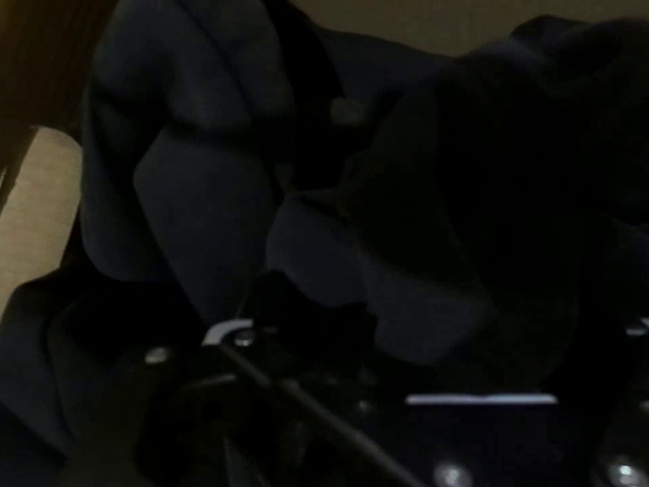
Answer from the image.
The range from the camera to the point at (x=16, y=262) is 8.6in.
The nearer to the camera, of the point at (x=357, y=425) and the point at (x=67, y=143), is the point at (x=357, y=425).
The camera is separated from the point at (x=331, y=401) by 3.4in.
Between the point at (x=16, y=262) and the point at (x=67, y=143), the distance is 2.2in.
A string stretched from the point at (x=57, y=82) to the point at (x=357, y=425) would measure 8.1in.
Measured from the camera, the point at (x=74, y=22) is 8.4in away.
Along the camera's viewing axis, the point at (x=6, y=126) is 7.9in out.
